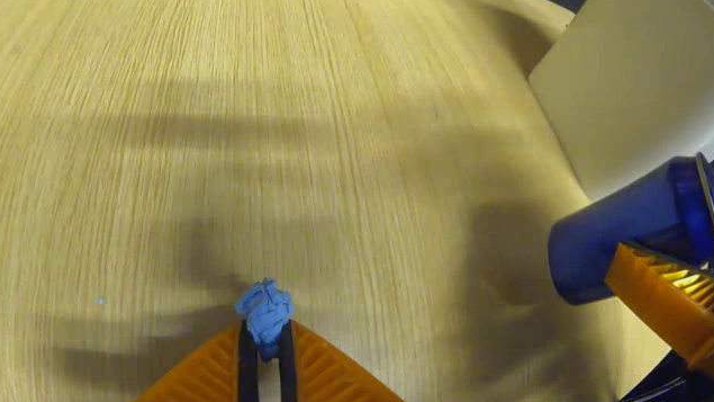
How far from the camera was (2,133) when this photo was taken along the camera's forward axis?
143 millimetres

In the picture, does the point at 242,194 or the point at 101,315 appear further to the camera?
the point at 242,194

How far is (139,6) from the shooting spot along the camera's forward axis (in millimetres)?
232

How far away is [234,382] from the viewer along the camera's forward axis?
0.084 meters

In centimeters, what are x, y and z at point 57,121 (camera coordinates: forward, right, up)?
(16.3, -18.8, 5.6)

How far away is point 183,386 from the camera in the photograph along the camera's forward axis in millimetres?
77

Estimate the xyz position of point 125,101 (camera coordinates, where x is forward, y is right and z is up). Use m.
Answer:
(0.187, -0.147, 0.073)

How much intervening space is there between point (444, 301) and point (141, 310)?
165mm

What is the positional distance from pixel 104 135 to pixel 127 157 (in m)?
0.026

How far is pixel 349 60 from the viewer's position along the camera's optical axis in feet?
0.892

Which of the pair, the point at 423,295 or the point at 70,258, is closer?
the point at 70,258

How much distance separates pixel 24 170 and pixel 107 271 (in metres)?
0.095

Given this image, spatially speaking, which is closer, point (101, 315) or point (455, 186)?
point (101, 315)

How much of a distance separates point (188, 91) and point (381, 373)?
0.748 ft

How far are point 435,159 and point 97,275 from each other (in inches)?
8.91

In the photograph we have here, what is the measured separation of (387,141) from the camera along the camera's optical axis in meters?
0.242

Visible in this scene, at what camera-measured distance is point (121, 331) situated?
133mm

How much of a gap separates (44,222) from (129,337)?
87mm

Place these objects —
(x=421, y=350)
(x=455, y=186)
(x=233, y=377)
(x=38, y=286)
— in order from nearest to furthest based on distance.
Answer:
(x=233, y=377), (x=38, y=286), (x=421, y=350), (x=455, y=186)

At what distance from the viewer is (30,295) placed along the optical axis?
0.119m

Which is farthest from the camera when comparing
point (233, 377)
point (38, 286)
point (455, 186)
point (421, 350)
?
point (455, 186)

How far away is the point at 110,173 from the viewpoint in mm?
164

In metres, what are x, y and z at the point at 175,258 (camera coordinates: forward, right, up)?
(0.159, -0.088, -0.034)
